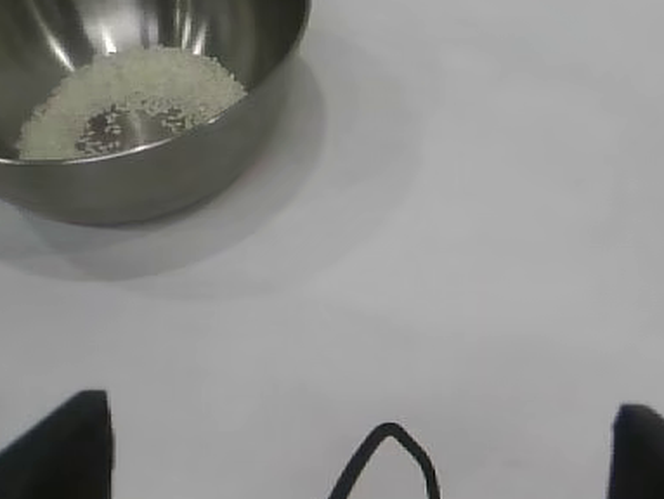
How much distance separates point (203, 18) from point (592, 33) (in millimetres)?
245

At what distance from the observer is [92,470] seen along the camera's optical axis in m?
0.11

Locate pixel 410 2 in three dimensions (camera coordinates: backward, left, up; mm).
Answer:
(-590, -52, 165)

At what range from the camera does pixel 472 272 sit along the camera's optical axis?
44.2 centimetres

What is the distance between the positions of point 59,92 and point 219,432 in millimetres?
241

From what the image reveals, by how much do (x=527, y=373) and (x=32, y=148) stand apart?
29.3 centimetres

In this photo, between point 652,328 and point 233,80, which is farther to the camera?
point 233,80

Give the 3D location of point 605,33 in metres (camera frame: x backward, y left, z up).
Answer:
(-0.561, -0.175, 0.138)

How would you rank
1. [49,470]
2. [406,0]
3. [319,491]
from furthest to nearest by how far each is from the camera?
1. [406,0]
2. [319,491]
3. [49,470]

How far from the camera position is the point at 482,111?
518mm

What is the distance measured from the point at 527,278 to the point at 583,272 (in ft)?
0.09

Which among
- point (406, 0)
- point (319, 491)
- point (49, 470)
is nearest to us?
point (49, 470)

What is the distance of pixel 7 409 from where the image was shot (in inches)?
15.86

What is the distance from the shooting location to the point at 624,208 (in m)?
0.47

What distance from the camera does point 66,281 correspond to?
17.64 inches

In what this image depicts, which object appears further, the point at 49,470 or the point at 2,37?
the point at 2,37

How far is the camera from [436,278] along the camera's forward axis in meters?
0.44

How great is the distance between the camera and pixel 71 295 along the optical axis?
0.44m

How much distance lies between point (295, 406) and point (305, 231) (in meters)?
0.10

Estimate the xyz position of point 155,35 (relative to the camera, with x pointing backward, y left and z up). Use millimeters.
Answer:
(-540, 106, 129)

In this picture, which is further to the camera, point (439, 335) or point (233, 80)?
point (233, 80)

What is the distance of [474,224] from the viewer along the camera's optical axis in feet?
1.52
